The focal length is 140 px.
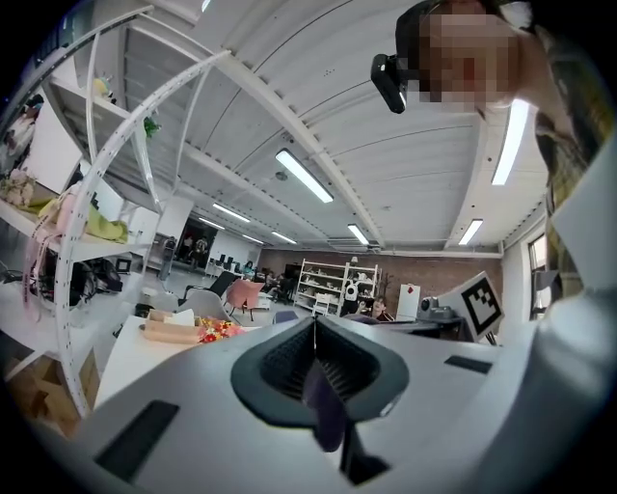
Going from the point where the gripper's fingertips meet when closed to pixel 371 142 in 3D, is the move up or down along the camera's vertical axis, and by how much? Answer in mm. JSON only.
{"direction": "up", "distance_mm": 1386}

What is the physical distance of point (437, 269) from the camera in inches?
140.64

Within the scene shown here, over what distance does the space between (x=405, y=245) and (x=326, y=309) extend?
322.1cm

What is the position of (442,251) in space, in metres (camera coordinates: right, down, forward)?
(3.954, 0.163, 3.490)

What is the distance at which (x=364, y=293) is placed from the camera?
419.1 cm

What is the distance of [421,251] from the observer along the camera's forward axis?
3.859 meters

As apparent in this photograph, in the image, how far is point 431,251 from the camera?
3.675m

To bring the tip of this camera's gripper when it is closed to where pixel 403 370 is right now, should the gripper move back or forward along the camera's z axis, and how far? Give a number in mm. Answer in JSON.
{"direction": "back", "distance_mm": 61}

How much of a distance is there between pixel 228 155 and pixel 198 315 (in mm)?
2662

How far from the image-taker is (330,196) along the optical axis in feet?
7.810

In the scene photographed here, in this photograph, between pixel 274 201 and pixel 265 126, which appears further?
pixel 274 201

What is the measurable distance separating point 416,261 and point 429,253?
0.475 metres

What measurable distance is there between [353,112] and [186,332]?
2214mm

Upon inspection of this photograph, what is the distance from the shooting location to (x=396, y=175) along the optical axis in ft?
6.418

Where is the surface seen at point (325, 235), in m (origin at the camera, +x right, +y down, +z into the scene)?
(0.524, -0.363, 5.230)

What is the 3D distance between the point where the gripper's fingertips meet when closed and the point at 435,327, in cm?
14.2

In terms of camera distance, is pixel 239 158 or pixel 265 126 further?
pixel 239 158

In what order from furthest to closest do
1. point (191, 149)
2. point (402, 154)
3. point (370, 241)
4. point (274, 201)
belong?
1. point (370, 241)
2. point (274, 201)
3. point (191, 149)
4. point (402, 154)

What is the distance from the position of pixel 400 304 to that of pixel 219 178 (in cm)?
570.9

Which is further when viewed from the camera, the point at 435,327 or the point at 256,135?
the point at 256,135

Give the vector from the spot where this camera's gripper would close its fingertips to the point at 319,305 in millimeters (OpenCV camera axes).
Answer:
(255, 1747, 4107)

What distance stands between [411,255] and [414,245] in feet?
1.095

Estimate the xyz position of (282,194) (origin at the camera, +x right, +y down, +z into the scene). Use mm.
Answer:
(-656, -1212, 3286)

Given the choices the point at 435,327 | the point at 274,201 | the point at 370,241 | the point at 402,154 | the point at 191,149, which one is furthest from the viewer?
the point at 370,241

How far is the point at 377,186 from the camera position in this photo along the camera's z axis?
2328 millimetres

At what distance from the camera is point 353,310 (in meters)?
3.769

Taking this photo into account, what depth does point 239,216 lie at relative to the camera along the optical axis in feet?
13.656
